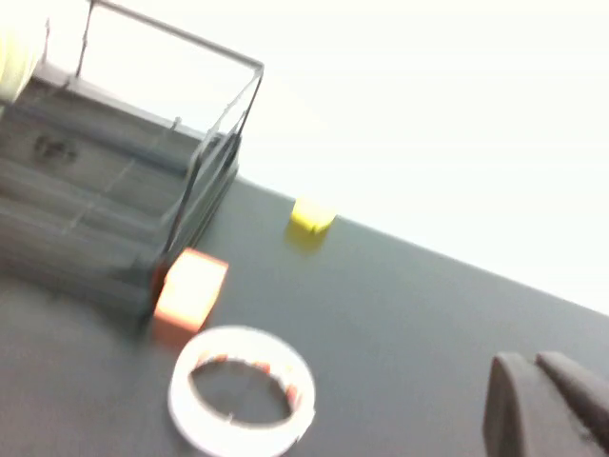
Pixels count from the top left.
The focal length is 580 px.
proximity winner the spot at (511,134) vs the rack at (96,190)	the rack at (96,190)
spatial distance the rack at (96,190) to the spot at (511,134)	44.1 centimetres
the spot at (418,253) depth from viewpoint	67.9 centimetres
